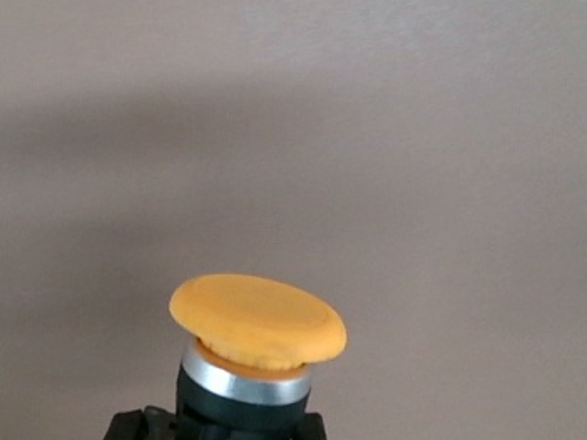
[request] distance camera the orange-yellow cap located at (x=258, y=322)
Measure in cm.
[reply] I'd say 14.3 centimeters.
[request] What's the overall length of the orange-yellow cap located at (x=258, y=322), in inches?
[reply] I'd say 1.6 inches.
